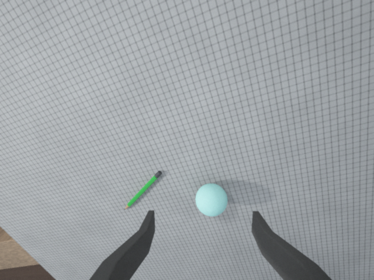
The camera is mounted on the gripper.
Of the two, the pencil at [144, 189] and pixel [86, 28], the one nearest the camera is pixel [86, 28].
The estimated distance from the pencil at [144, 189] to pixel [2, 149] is 29.6 centimetres.
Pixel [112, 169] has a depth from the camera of 38.2 centimetres.
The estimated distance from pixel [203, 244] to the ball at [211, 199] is 19.1 centimetres.
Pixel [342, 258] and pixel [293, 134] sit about 33.1 centimetres from each other.
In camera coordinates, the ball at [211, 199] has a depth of 32.3 centimetres.
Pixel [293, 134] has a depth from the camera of 30.8 centimetres.
